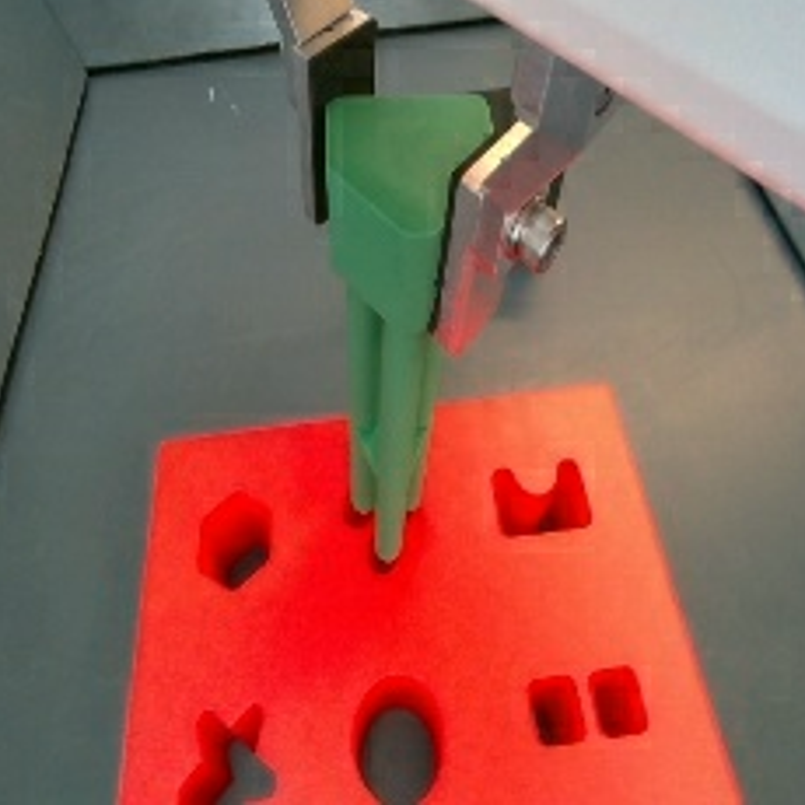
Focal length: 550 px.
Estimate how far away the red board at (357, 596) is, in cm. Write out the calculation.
Real span ~ 22.6 cm
Edges: (145, 596), (673, 596)
Span in the image = 673 - 145 = 528 px
Distance = focal length * real span / span in the image = 550 * 22.6 / 528 = 23.5 cm
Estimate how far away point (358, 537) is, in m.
0.247
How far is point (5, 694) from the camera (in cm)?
27.1
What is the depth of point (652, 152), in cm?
42.7
